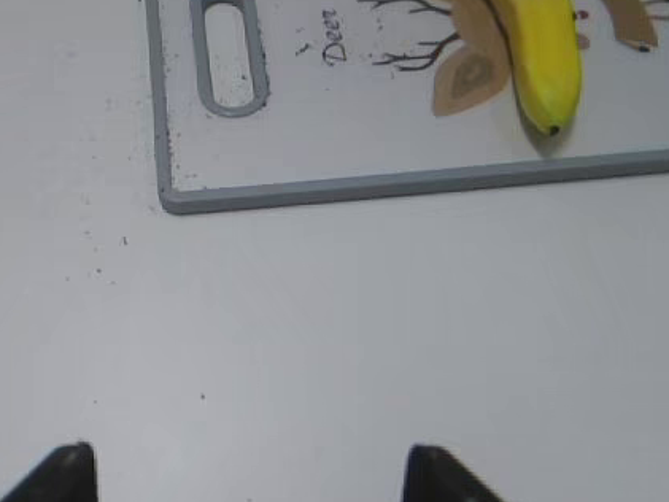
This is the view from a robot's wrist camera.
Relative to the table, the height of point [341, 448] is 0.0 centimeters.
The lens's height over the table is 34.9 centimeters.
